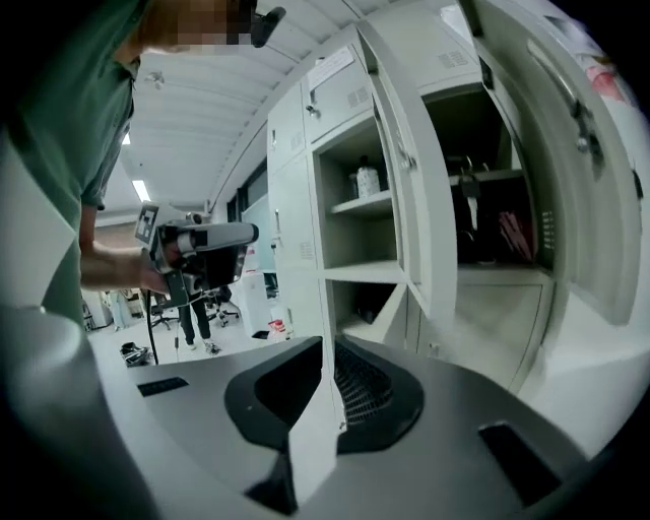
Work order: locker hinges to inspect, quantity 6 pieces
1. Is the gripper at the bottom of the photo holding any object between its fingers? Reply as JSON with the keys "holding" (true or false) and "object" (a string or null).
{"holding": false, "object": null}
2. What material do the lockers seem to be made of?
Painted metal
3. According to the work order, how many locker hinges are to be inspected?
6 pieces
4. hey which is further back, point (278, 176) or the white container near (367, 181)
point (278, 176)
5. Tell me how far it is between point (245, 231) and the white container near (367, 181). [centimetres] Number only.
40.2
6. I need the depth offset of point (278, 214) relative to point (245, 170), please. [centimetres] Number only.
-156.2
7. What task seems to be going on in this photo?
Someone seems to be using hand-held gripper devices to open or close locker doors.
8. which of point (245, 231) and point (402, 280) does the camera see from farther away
point (402, 280)
